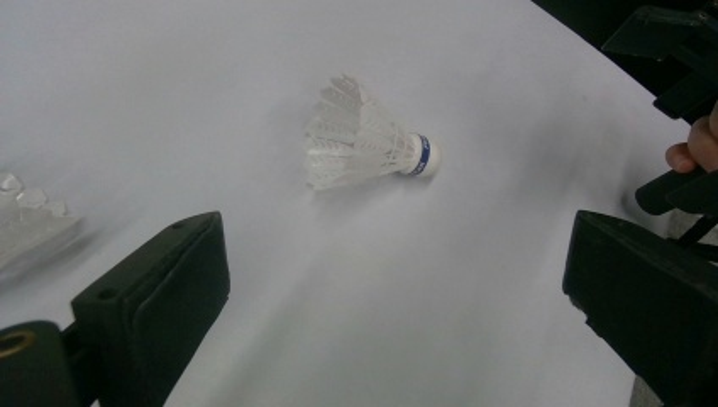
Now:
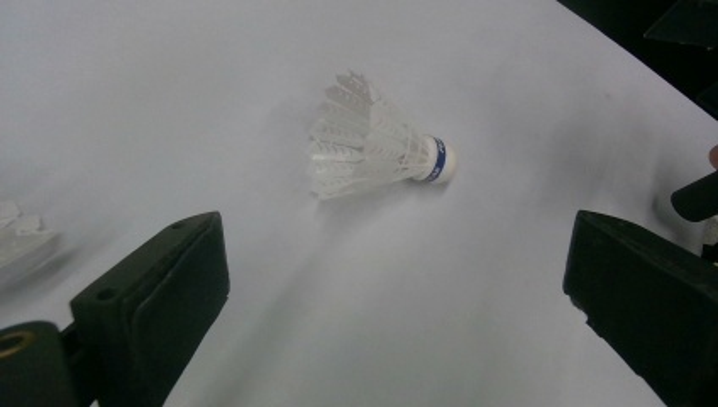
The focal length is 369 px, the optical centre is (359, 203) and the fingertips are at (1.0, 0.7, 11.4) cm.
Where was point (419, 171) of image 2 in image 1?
[405, 165]
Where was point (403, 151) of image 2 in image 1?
[391, 147]
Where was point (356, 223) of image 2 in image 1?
[348, 212]
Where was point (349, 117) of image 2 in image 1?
[342, 116]
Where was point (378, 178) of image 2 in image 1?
[368, 172]
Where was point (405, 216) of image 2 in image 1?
[394, 206]
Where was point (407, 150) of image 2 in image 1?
[394, 146]
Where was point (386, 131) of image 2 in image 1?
[375, 129]
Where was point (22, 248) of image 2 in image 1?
[52, 229]
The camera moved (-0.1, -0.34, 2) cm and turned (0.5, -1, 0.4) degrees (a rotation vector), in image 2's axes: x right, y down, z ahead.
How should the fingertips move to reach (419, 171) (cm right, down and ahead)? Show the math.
In image 1: (405, 165)
Lens distortion: small
With the camera's turn undone = (405, 165) rotated by (-0.5, 1, -0.4) degrees = (411, 168)
Shift in x = 411 - 419 = -8 px, too small to triangulate
Depth ≈ 20.0 cm
Right of the camera = (x - centre x) * depth / focal length = (419 - 359) * 20.0 / 369 = 3.3 cm
Down from the camera = (y - centre y) * depth / focal length = (171 - 203) * 20.0 / 369 = -1.7 cm
From the fingertips = (right, down, depth) - fingertips = (3.3, -1.7, 20.0) - (1.0, 0.7, 11.4) = (2.3, -2.4, 8.6) cm
Between the fingers? no
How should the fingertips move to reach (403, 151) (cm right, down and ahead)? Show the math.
In image 1: (391, 147)
Lens distortion: small
With the camera's turn undone = (391, 147) rotated by (-0.5, 1, -0.4) degrees = (397, 150)
Shift in x = 397 - 403 = -6 px, too small to triangulate
Depth ≈ 18.0 cm
Right of the camera = (x - centre x) * depth / focal length = (403 - 359) * 18.0 / 369 = 2.1 cm
Down from the camera = (y - centre y) * depth / focal length = (151 - 203) * 18.0 / 369 = -2.5 cm
From the fingertips = (right, down, depth) - fingertips = (2.1, -2.5, 18.0) - (1.0, 0.7, 11.4) = (1.1, -3.2, 6.6) cm
Between the fingers? no
